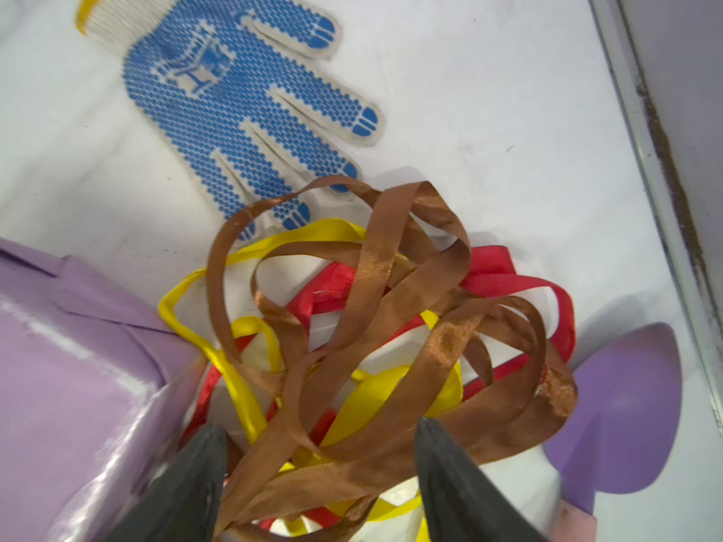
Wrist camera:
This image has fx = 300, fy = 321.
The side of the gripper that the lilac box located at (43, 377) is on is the left.
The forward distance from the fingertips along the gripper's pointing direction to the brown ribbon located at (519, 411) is 2.0 in.
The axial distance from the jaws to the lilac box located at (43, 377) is 1.2 in.
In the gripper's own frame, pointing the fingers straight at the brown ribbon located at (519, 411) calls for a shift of 4.2 in to the right and 2.0 in down.
